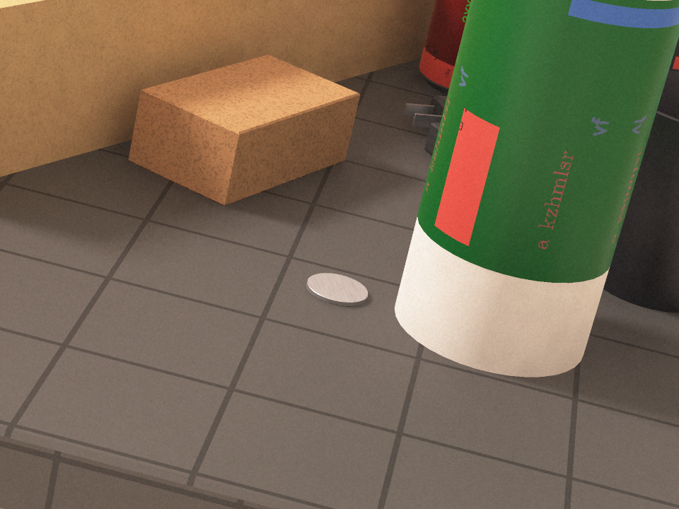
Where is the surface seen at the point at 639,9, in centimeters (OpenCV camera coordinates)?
(10.3, -8.4, 66.3)

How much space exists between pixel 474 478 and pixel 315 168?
0.25 m

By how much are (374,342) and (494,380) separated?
4.7 centimetres

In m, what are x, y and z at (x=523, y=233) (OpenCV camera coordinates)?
(0.067, -0.008, 0.695)

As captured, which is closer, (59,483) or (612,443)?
(59,483)

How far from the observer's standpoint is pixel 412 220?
0.84 m

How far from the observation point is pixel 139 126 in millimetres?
819

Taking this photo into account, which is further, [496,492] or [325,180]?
[325,180]

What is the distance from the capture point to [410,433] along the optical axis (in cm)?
66.2

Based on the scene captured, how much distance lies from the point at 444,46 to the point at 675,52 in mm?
187

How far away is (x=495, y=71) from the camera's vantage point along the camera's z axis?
0.68 metres

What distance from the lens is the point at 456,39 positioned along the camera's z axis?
983 millimetres

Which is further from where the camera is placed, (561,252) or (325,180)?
(325,180)

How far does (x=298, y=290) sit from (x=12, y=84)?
0.467 feet

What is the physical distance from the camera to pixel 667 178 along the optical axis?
0.77 meters

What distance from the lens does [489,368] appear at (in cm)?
71.7

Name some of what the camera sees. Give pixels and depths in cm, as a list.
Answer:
- box [242,128]: 79.7 cm

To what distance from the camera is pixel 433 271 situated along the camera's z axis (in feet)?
2.35
